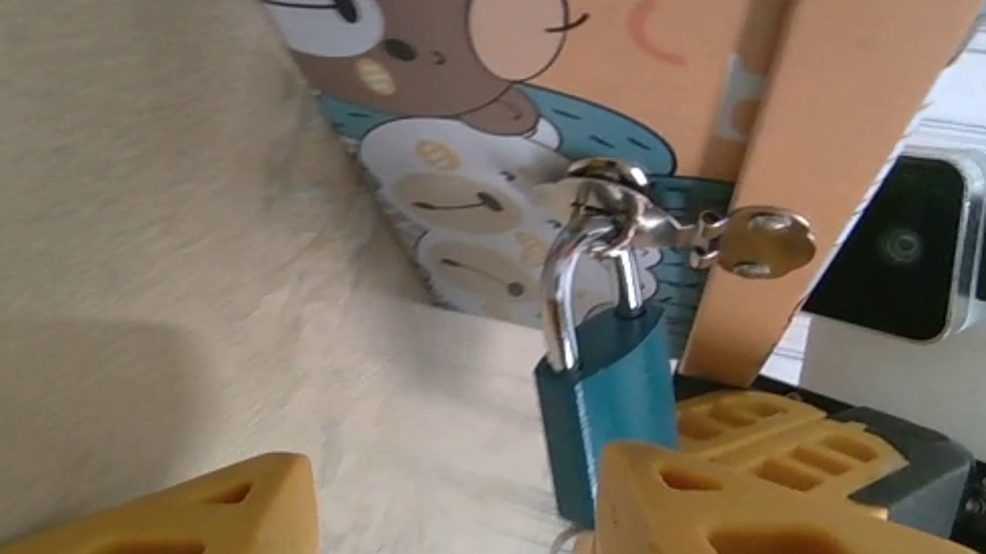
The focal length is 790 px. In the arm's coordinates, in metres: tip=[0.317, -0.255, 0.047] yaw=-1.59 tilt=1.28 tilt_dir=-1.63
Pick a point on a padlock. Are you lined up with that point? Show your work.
Padlock: pixel (605, 391)
Going straight down, the gripper lands at: (216, 425)
Error right in the image ≈ 0.021 m
Error up in the image ≈ 0.000 m
Image right, in the arm's axes = (cos(yaw), sin(yaw)) = (cos(-1.59), sin(-1.59)) = (-0.019, -1.000)
Image up, in the arm's axes = (-sin(yaw), cos(yaw)) = (1.000, -0.019)
Move = error right × image right + error up × image up = 0.021 × (-0.019, -1.000) + 0.000 × (1.000, -0.019) = (0.000, -0.021) m
Goal = tip + move = (0.317, -0.255) + (0.000, -0.021) = (0.317, -0.276) m
Distance to move = √(0.000² + (-0.021)²) = 0.021 m
Lined up (within 0.02 m)? 0.021 ≥ 0.02, so no
